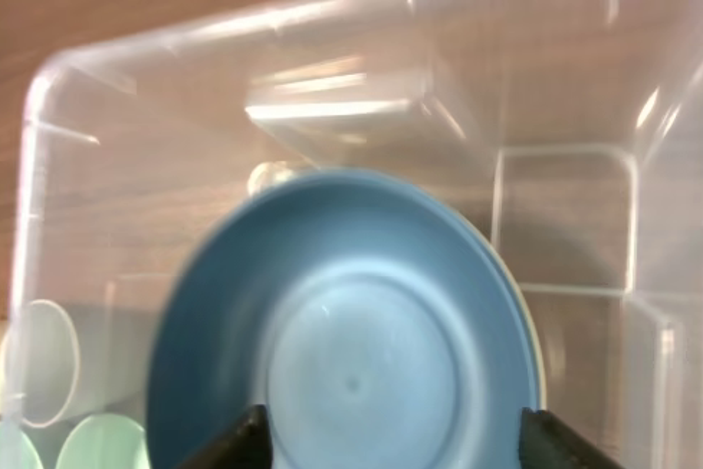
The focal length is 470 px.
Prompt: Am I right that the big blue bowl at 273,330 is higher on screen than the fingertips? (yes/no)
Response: yes

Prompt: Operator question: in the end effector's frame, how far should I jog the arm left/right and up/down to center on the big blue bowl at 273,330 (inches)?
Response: left: 3.2 inches, down: 3.3 inches

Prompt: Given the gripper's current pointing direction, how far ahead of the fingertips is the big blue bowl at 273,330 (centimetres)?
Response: 16.3 centimetres

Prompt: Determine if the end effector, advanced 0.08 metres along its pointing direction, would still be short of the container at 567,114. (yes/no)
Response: yes

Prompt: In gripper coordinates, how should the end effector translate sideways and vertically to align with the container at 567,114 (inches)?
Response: right: 3.4 inches, up: 1.4 inches

